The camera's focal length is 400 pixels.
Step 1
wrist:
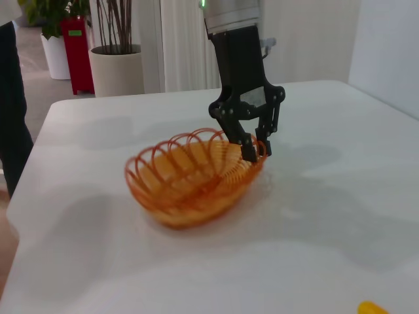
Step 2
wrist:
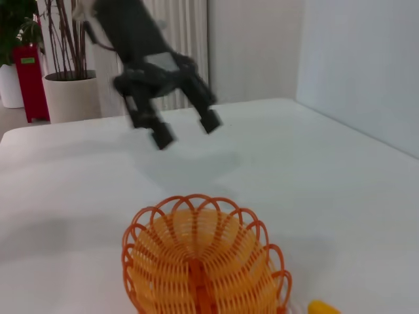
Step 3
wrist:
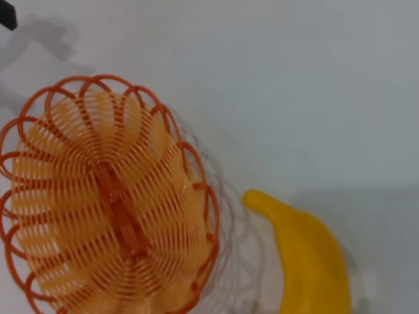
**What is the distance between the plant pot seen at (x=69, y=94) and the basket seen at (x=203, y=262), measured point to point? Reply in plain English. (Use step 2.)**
Approximately 2213 mm.

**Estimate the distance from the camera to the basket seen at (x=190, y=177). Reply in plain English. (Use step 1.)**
The camera is 477 mm from the basket seen at (x=190, y=177).

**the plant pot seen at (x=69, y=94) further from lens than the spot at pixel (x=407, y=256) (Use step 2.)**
Yes.

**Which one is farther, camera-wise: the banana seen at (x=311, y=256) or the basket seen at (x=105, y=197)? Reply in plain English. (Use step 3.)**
The basket, I'd say.

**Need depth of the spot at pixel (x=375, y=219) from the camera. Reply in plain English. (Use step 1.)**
Around 403 mm.

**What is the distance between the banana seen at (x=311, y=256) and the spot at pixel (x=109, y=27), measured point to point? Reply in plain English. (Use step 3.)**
Looks like 274 mm.

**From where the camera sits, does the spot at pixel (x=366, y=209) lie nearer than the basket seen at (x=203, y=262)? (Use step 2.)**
No.

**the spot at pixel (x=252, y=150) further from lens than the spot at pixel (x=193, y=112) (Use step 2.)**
No.

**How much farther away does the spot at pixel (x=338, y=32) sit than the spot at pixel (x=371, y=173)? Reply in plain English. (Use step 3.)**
by 61 mm

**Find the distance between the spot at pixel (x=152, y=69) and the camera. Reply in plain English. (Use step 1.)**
About 2084 mm.

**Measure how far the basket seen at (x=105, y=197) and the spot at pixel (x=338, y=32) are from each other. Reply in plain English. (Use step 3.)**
approx 229 mm

